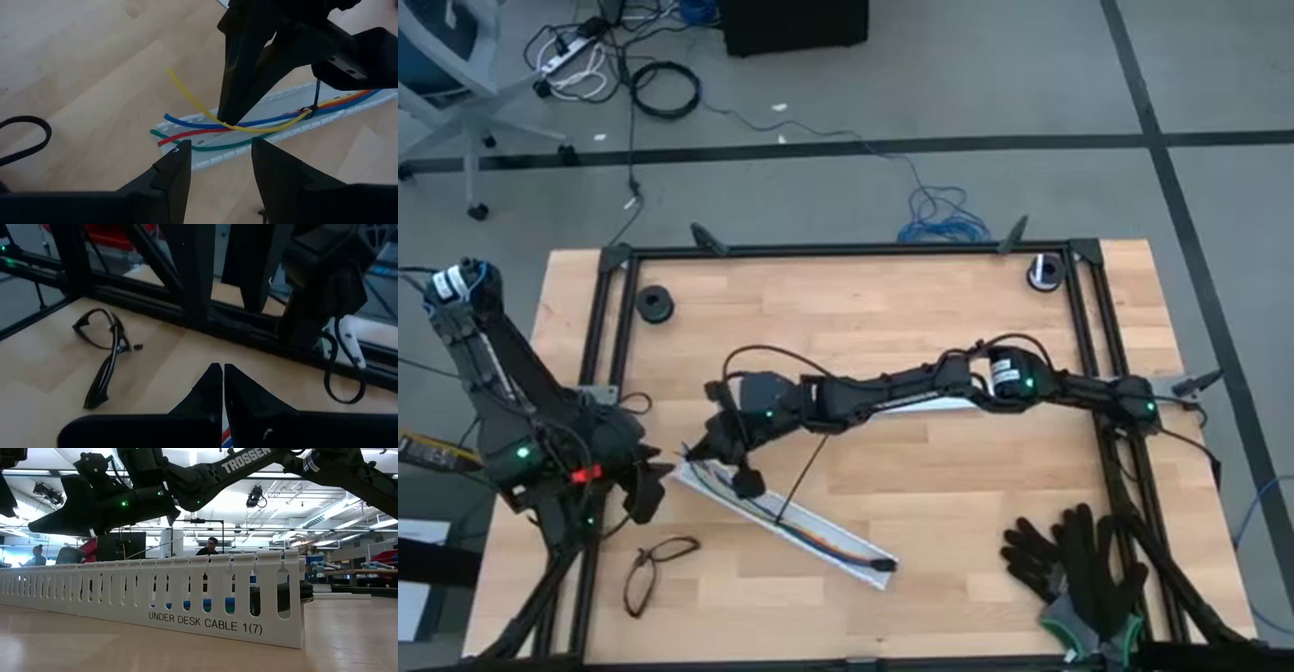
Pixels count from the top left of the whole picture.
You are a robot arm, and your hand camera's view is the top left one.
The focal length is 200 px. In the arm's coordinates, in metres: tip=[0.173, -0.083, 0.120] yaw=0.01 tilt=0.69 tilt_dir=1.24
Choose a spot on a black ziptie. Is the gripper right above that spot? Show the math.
Black ziptie: pixel (315, 99)
Spot straight below the gripper: (178, 162)
Gap right in the picture ≈ 0.200 m
Gap up in the picture ≈ 0.093 m
Picture right, in the arm's axes = (cos(yaw), sin(yaw)) = (cos(0.01), sin(0.01)) = (1.000, 0.010)
Picture up, in the arm's axes = (-sin(yaw), cos(yaw)) = (-0.010, 1.000)
Move = gap right * picture right + gap up * picture up = 0.200 * (1.000, 0.010) + 0.093 * (-0.010, 1.000) = (0.199, 0.095) m
Goal = tip + move = (0.173, -0.083) + (0.199, 0.095) = (0.372, 0.012) m
Distance to move = sqrt(0.199^2 + 0.095^2) = 0.221 m
Lined up (within 0.02 m)? 0.221 >= 0.02, so no
